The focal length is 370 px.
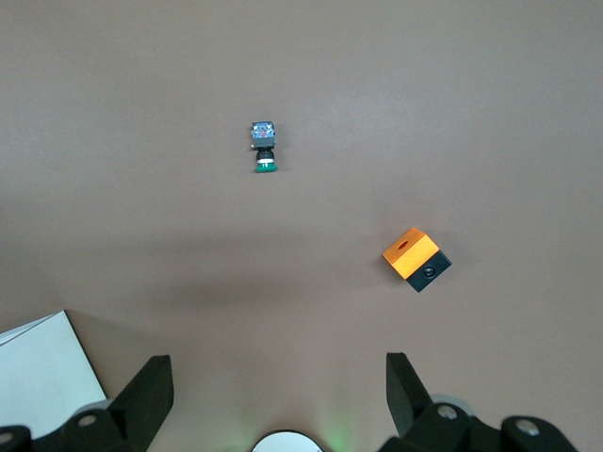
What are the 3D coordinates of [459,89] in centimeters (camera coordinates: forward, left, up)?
(59.4, -25.5, 22.6)

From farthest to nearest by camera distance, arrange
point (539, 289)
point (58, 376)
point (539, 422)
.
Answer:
point (539, 289)
point (58, 376)
point (539, 422)

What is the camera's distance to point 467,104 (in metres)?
0.598

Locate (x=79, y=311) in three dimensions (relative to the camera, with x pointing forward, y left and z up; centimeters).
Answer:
(66.8, 41.4, -15.5)

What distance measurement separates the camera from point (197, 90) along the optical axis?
23.66 inches

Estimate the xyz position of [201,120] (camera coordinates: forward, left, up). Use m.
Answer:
(0.609, 0.172, 0.180)

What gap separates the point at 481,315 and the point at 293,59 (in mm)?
556

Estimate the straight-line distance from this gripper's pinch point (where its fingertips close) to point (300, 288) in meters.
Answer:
0.494

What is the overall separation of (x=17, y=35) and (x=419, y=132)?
678 mm

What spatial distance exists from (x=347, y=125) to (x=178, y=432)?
66.2 cm

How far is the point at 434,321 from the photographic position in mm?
662

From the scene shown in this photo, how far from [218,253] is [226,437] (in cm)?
37.0

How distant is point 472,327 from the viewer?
0.662 metres

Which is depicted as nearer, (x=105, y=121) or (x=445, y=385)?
(x=105, y=121)

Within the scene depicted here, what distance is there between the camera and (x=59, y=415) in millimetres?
573

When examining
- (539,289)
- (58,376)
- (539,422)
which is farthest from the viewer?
(539,289)

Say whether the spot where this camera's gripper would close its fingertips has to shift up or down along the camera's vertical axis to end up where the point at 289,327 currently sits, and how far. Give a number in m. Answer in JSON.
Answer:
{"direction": "down", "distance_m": 0.123}

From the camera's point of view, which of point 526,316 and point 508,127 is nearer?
point 508,127

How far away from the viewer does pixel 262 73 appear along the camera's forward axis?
23.43 inches

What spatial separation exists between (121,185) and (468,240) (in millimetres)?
613

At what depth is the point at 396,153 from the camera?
2.011ft

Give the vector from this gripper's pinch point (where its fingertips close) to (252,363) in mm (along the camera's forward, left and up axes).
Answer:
(517, 86, -194)

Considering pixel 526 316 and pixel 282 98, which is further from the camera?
pixel 526 316

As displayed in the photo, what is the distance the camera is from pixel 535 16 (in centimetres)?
57.3

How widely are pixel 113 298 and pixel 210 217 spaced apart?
0.783 feet

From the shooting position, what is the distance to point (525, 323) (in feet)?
2.165

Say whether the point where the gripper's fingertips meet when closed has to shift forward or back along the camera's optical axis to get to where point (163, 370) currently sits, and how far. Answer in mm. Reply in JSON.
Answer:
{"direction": "back", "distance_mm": 21}
